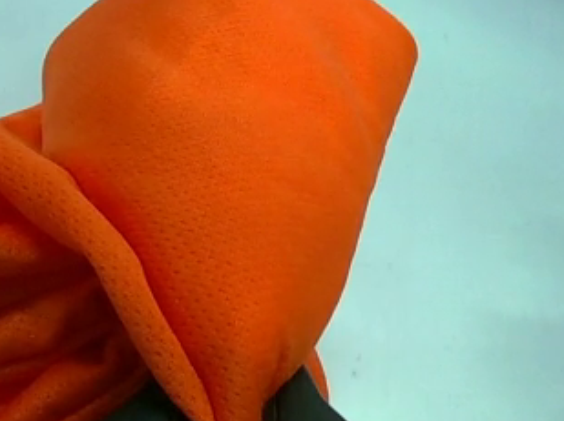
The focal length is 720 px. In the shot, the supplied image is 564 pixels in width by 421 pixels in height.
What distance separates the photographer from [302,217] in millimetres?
117

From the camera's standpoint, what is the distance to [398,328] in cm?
32.4

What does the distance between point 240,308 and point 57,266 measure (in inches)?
1.43

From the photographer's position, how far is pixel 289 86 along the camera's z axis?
5.03 inches

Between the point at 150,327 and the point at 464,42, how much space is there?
1.323ft

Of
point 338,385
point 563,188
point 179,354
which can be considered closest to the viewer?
point 179,354

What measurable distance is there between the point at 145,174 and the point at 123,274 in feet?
0.055

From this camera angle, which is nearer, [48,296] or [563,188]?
[48,296]

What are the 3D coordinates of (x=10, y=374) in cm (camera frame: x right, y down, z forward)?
(-5.0, 3.0, 12.6)

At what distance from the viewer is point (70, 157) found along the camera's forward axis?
117mm

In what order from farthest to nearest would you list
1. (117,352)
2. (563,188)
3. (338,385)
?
(563,188), (338,385), (117,352)

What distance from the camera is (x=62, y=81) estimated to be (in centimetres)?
13.0

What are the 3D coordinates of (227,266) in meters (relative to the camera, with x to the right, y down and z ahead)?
(-0.008, 0.008, 0.105)

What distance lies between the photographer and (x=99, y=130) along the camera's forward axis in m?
0.117

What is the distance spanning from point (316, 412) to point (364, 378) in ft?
0.681

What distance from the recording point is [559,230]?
425mm

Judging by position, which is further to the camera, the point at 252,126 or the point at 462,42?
the point at 462,42

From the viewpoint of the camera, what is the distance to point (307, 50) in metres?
0.135

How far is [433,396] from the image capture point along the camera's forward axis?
31.6 centimetres

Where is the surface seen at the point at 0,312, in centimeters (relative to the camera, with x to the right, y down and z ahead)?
(-5.0, 1.8, 12.5)

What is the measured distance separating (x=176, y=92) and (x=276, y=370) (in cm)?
4.7

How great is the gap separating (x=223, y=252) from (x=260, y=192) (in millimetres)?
13
